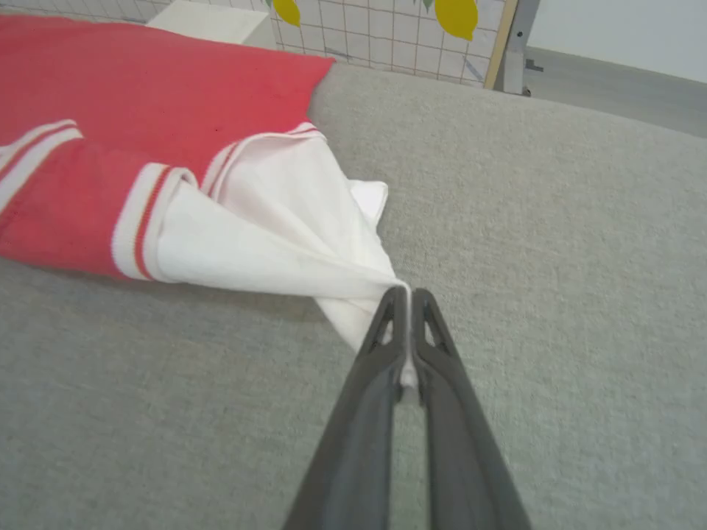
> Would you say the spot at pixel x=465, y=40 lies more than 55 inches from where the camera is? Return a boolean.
false
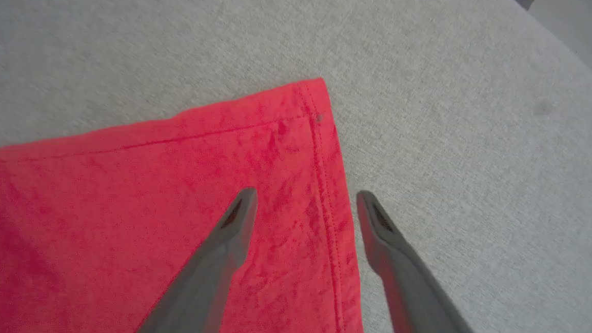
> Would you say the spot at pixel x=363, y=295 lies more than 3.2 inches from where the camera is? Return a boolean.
true
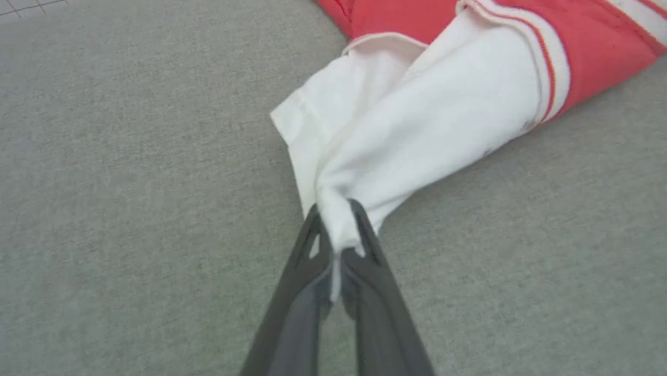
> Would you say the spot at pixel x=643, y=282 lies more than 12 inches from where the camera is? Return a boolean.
false
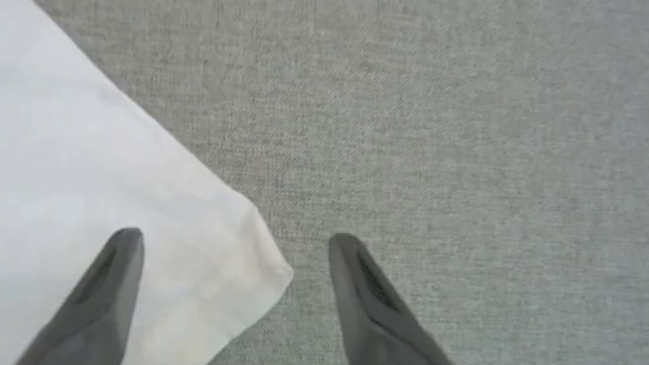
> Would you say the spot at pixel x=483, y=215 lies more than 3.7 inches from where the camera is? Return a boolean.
true
